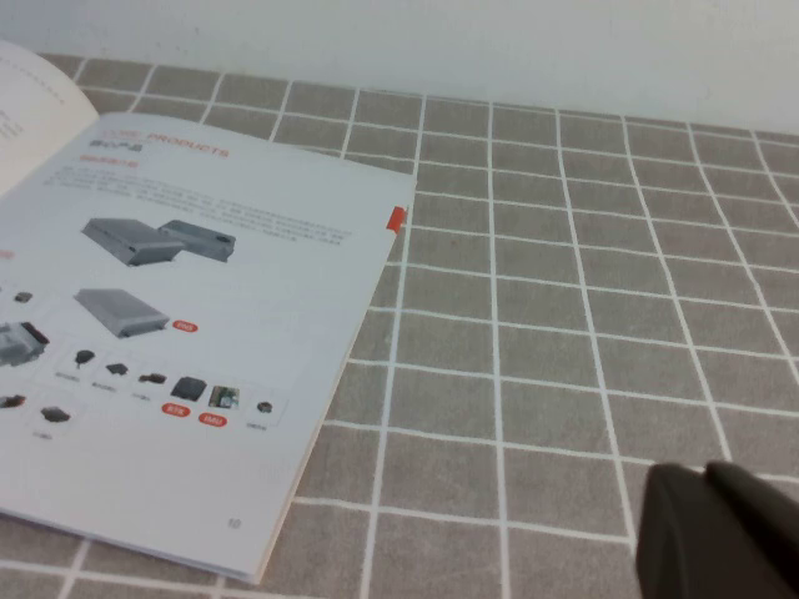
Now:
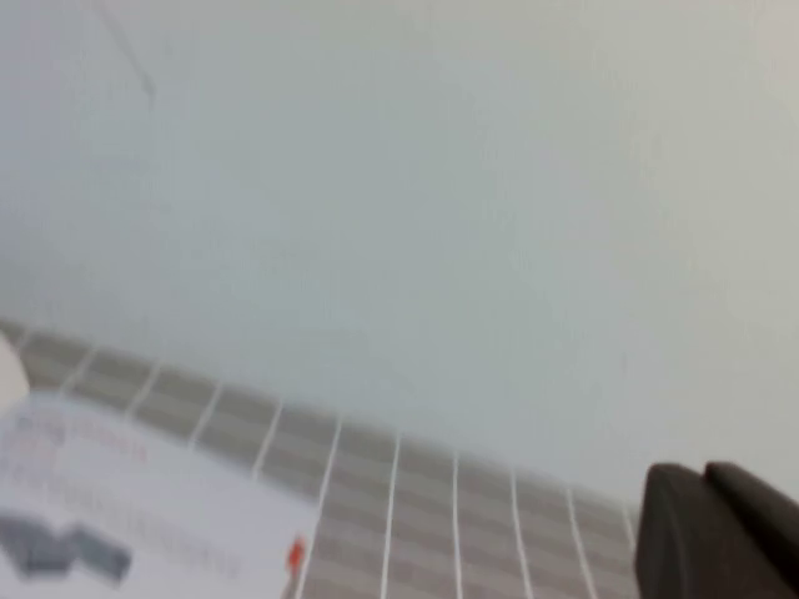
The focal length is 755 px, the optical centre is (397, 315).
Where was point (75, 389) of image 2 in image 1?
[143, 109]
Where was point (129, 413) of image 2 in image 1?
[203, 122]
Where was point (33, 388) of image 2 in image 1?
[101, 114]
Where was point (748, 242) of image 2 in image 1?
out of view
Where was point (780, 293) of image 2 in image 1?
out of view
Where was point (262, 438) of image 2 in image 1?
[343, 126]
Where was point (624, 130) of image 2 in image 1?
out of view
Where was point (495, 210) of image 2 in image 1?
out of view
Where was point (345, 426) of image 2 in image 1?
[429, 105]
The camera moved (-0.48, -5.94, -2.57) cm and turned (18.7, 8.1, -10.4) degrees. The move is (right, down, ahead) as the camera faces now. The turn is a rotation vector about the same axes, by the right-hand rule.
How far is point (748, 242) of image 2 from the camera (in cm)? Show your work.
In image 1: out of view, so can't triangulate
Estimated depth ≈ 53.1 cm
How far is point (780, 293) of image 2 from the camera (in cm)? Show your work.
In image 1: out of view, so can't triangulate
Estimated depth ≈ 54.6 cm
